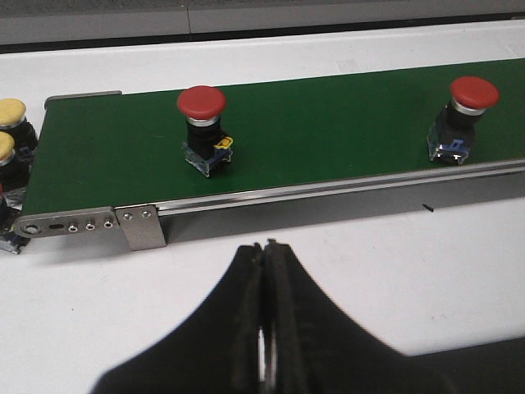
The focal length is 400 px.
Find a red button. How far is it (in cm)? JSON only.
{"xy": [201, 103], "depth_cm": 32.4}
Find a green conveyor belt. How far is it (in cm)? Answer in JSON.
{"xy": [110, 151], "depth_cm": 38.3}
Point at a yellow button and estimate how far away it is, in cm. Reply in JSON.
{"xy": [11, 107], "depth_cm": 41.6}
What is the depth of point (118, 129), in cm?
40.2
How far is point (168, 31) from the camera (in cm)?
61.3
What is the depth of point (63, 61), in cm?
58.1
